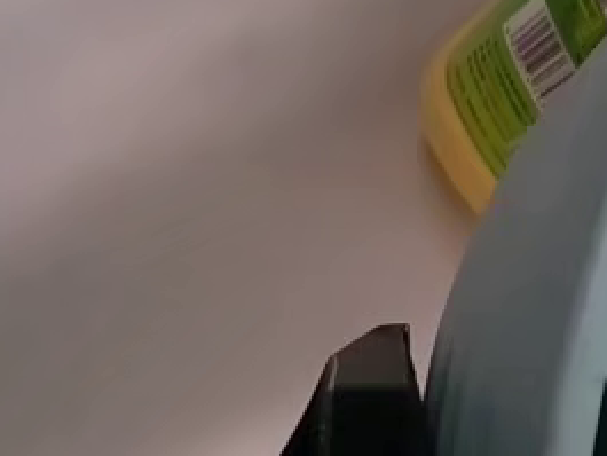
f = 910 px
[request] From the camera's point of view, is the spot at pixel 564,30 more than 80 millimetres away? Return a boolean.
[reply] true
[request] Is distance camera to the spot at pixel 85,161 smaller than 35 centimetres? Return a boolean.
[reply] true
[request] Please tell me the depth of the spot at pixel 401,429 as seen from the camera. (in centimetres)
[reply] 6.7 centimetres
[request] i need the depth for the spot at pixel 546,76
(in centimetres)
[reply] 20.3 centimetres
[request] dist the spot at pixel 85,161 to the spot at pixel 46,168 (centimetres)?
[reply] 1.0 centimetres
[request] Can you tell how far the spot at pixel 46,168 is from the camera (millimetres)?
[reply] 233 millimetres
